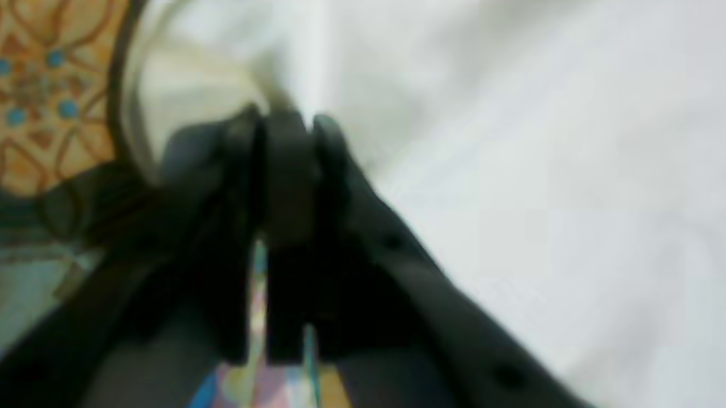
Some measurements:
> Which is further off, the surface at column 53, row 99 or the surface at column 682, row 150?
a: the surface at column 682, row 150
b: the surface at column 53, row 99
a
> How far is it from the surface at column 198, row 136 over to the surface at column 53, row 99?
0.9 inches
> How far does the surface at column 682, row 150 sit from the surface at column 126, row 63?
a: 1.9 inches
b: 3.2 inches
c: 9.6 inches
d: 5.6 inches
d
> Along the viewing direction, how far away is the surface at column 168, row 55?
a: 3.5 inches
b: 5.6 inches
a
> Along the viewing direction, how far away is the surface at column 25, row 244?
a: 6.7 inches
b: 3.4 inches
b
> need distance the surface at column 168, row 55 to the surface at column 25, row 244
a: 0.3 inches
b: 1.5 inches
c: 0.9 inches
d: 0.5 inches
b
